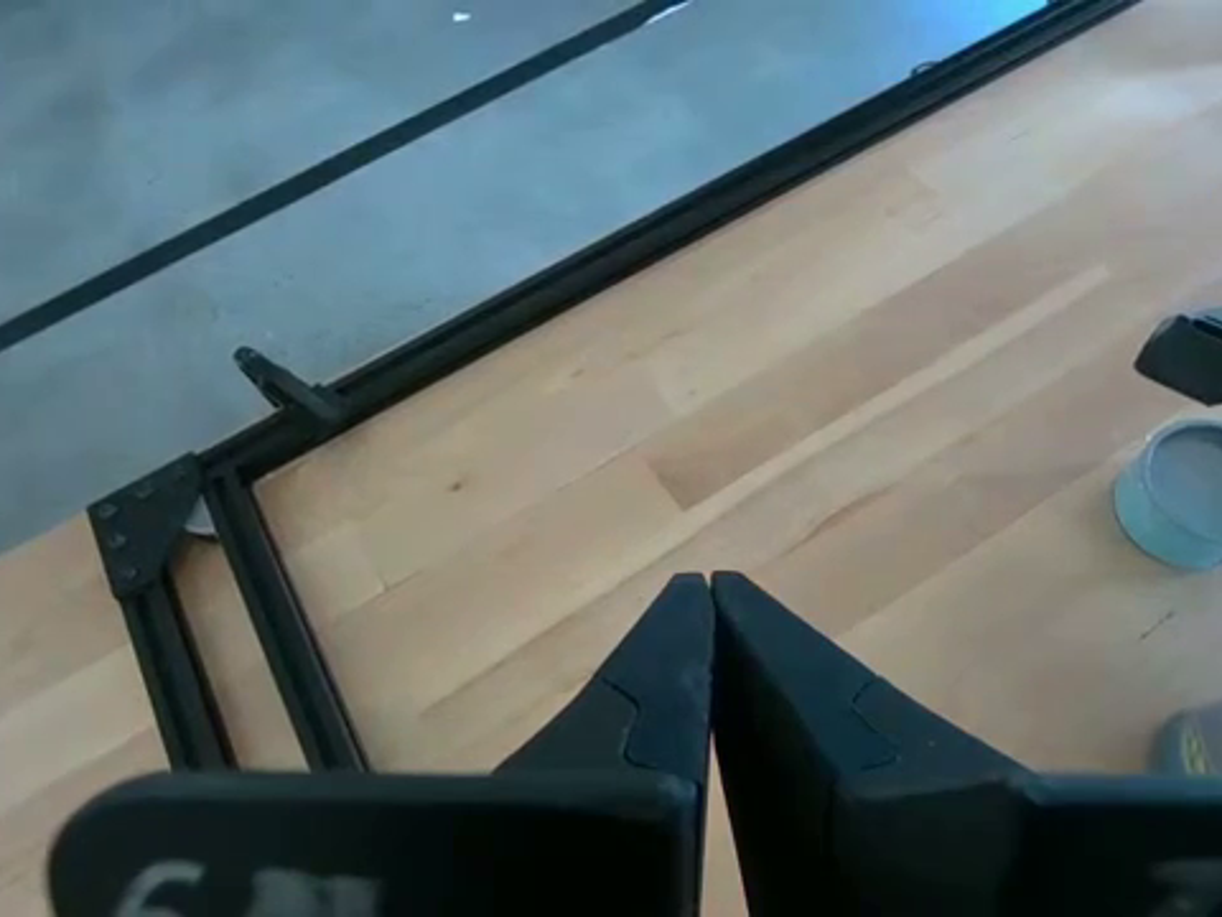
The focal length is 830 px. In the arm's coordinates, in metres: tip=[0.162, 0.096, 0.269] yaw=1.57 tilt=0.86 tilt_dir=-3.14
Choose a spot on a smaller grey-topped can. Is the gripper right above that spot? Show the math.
Smaller grey-topped can: pixel (1202, 487)
Spot straight below the gripper: (655, 831)
Gap right in the image ≈ 0.258 m
Gap up in the image ≈ 0.140 m
Image right, in the arm's axes = (cos(yaw), sin(yaw)) = (cos(1.57), sin(1.57)) = (0.001, 1.000)
Image up, in the arm's axes = (-sin(yaw), cos(yaw)) = (-1.000, 0.001)
Move = gap right · image right + gap up · image up = 0.258 · (0.001, 1.000) + 0.140 · (-1.000, 0.001) = (-0.140, 0.258) m
Target = tip + move = (0.162, 0.096) + (-0.140, 0.258) = (0.022, 0.354) m
Length of the move = √((-0.140)² + 0.258²) = 0.294 m
Lined up (within 0.02 m)? 0.294 ≥ 0.02, so no
